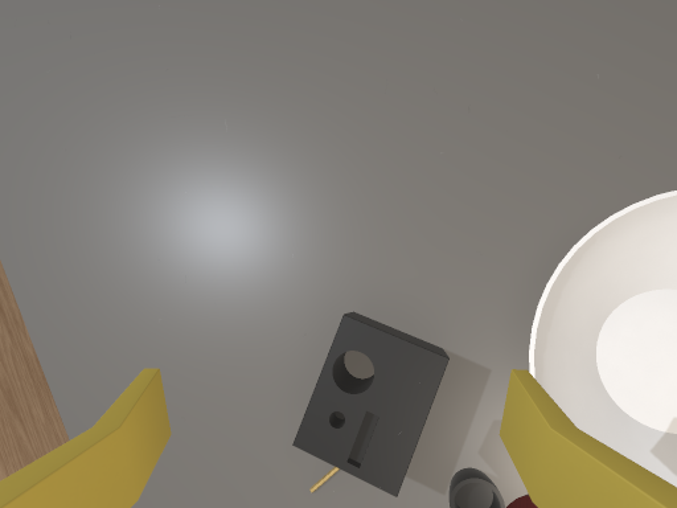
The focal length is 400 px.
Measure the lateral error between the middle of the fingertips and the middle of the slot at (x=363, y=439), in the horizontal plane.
5.2 cm.
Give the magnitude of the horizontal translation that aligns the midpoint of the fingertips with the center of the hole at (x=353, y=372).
1.8 cm.
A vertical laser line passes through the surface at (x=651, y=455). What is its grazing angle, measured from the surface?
51°.
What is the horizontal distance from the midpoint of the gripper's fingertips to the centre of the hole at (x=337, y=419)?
4.7 cm.
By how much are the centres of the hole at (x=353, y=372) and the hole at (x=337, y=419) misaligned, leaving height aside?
2.9 cm.
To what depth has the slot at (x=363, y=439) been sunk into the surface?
0.7 cm.
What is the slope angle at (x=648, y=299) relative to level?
1°.
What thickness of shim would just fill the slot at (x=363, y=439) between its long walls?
0.8 cm.
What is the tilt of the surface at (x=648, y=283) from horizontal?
38°.
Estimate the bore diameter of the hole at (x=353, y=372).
2.5 cm.
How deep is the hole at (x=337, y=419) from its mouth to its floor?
1.9 cm.
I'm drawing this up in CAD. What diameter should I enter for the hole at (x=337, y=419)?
1.0 cm.
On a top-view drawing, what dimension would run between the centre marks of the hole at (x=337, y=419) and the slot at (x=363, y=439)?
1.8 cm.
